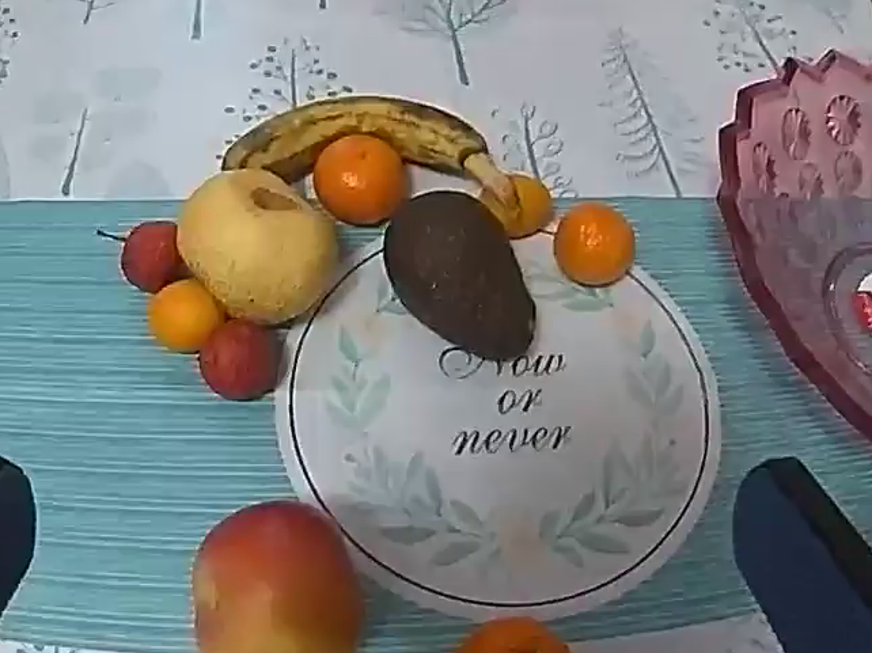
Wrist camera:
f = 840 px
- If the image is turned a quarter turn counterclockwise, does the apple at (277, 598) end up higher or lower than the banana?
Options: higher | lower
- lower
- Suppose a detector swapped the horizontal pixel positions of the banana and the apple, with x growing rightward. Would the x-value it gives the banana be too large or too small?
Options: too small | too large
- too small
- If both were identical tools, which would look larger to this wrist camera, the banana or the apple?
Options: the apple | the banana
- the apple
